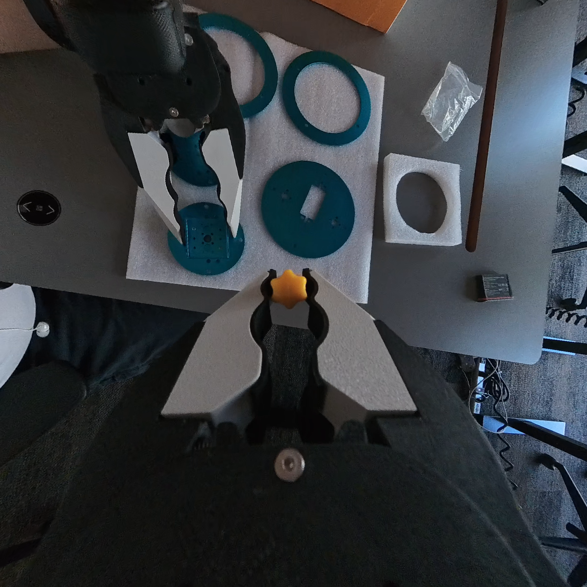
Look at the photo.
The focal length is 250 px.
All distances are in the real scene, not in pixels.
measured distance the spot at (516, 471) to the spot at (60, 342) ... 1941mm
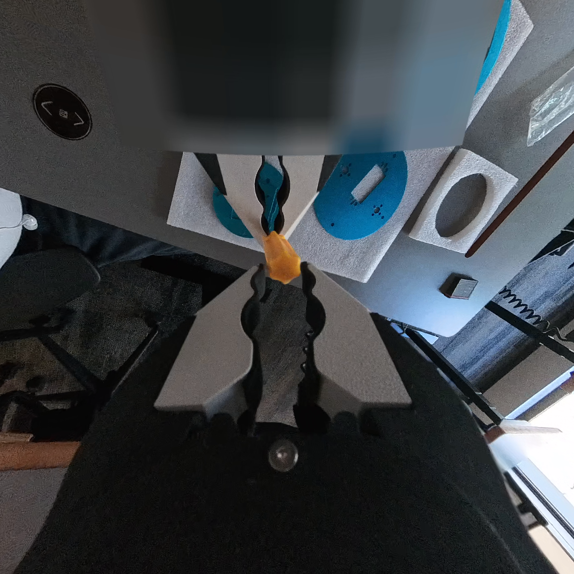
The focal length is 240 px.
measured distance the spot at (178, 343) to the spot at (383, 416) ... 66mm
